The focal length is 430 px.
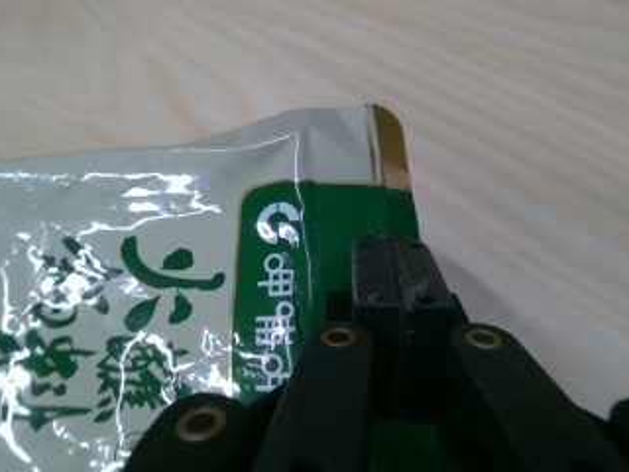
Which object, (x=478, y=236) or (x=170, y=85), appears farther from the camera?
(x=170, y=85)

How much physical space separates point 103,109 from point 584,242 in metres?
0.155

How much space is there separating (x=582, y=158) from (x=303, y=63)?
0.092m

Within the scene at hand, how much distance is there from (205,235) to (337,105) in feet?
0.203

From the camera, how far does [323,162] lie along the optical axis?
10.6cm

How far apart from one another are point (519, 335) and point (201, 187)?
0.087 metres

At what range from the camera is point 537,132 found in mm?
121

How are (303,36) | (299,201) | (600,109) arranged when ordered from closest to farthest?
(299,201) → (600,109) → (303,36)

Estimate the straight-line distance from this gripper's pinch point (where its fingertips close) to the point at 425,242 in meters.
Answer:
0.014

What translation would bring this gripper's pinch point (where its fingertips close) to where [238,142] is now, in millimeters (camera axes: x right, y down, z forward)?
(-36, -31, 3)

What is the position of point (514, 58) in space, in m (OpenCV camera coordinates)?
(0.064, -0.057, 0.133)

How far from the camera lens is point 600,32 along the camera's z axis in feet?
0.431

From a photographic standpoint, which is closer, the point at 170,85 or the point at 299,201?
the point at 299,201

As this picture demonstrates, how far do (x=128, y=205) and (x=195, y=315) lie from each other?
0.113 feet

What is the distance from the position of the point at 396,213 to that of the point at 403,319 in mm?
32

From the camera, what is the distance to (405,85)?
135mm

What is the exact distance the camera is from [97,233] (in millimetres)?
107

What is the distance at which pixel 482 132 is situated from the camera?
0.124 metres

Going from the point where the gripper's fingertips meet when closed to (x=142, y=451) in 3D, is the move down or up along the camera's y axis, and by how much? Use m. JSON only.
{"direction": "down", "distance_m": 0.020}

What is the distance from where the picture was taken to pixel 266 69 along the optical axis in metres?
0.146

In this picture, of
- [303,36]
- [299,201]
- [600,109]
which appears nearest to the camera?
[299,201]

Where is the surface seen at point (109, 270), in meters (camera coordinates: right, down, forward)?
(-0.047, 0.008, 0.102)

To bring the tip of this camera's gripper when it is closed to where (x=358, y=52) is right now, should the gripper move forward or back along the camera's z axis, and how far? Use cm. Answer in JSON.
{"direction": "forward", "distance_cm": 3.1}

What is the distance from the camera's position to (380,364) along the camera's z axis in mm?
76

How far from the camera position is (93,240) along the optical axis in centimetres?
10.6

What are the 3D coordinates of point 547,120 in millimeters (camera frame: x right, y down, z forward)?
(69, -34, 122)
